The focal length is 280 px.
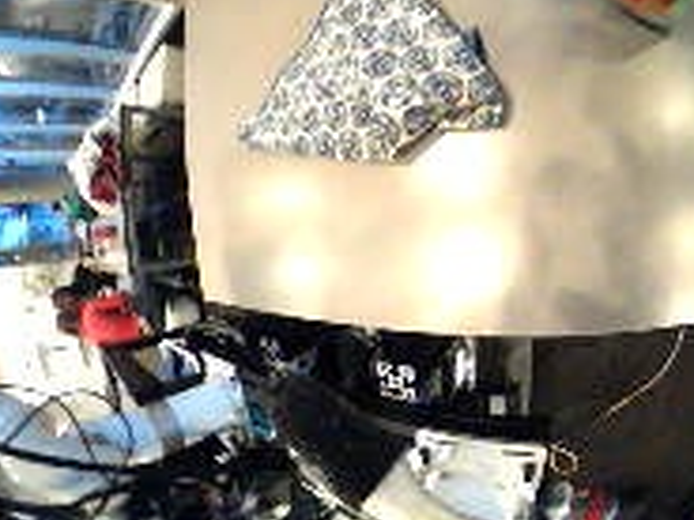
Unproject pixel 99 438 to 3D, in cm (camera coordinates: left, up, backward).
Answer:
(36.0, -29.1, -29.9)

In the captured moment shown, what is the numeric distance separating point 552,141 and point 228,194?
1.730 feet

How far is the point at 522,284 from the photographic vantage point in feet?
0.847

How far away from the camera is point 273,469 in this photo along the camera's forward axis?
473 millimetres

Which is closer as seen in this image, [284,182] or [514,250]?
[514,250]

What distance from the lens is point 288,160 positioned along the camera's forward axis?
1.357 ft

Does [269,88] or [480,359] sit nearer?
[269,88]

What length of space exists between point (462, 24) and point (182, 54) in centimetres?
216.2

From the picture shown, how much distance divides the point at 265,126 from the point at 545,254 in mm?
387

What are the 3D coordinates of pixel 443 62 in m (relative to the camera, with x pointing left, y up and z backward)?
(-0.095, 0.181, -0.225)

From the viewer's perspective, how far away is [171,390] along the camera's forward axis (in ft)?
2.131

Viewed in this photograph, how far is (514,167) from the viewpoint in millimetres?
243

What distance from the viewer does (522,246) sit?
253mm

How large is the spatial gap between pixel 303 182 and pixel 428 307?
24.0cm

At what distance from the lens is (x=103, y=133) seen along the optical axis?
123.7cm

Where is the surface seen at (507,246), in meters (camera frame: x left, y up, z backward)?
(-0.156, 0.009, -0.261)

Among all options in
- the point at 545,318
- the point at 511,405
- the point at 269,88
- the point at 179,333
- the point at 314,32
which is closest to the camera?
the point at 545,318

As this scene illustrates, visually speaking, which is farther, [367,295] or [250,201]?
[250,201]

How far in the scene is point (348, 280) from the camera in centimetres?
38.2

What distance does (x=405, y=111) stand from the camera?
0.243 meters

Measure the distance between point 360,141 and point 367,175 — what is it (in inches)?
1.91

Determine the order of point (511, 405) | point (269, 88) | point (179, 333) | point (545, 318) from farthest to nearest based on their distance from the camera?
point (179, 333) → point (511, 405) → point (269, 88) → point (545, 318)
